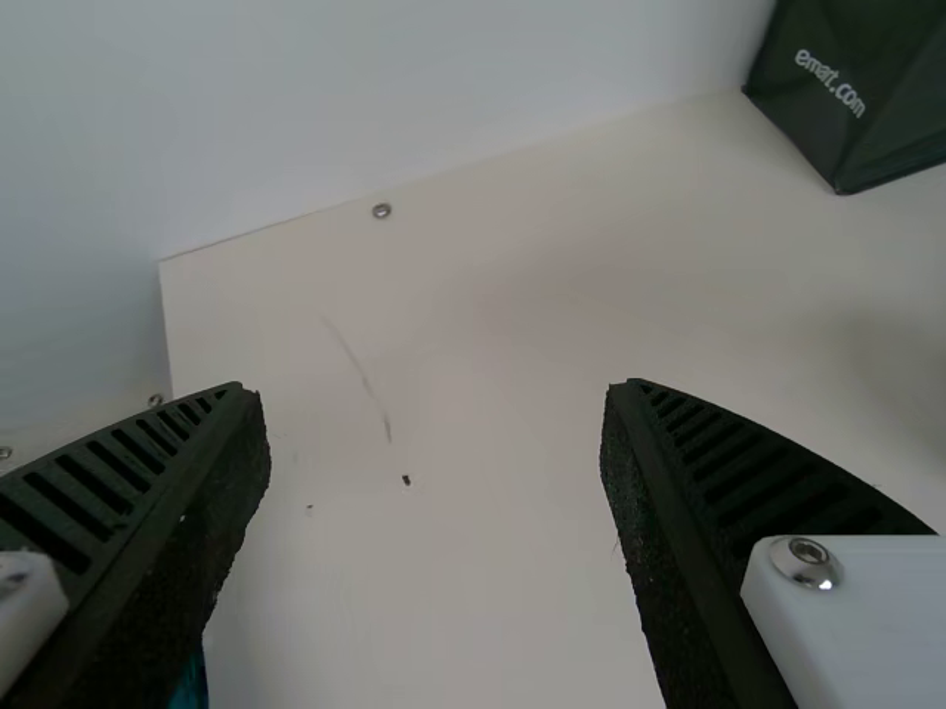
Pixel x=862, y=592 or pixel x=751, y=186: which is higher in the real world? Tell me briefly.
Pixel x=862, y=592 is higher.

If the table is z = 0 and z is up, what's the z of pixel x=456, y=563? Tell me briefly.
Its height is 0.000m.

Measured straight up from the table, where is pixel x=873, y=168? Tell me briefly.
Its height is 0.016m.

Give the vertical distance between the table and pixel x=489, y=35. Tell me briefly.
Its height is 0.101m.

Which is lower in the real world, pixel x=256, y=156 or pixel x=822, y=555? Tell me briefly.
It's pixel x=256, y=156.

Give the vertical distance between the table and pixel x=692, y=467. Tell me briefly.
Its height is 0.242m.

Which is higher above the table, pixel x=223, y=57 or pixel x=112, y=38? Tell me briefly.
Pixel x=112, y=38 is higher.

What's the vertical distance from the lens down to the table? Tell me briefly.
It's 0.333m up.

